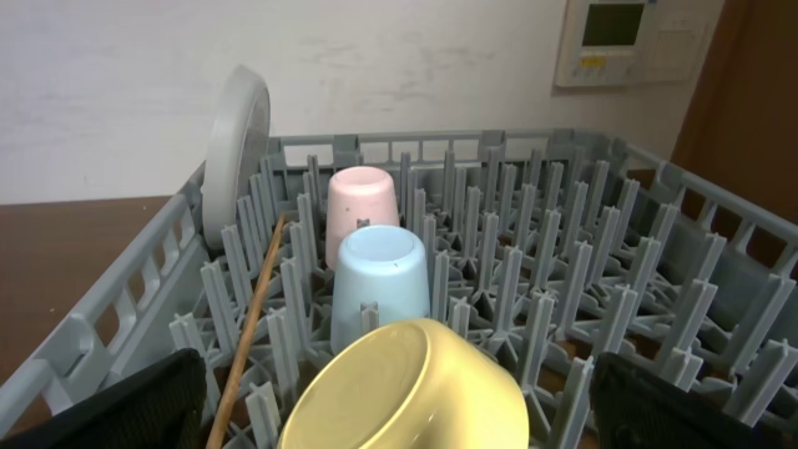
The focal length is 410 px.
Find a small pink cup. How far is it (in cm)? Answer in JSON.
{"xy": [362, 205], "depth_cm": 35.4}
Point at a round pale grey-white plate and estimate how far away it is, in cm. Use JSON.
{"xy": [235, 137], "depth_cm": 34.1}
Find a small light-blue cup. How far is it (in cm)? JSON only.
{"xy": [379, 281], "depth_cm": 25.0}
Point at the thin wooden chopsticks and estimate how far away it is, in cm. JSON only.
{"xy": [249, 326], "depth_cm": 31.9}
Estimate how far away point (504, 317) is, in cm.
32.9
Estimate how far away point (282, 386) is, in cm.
25.9
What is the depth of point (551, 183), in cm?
47.2
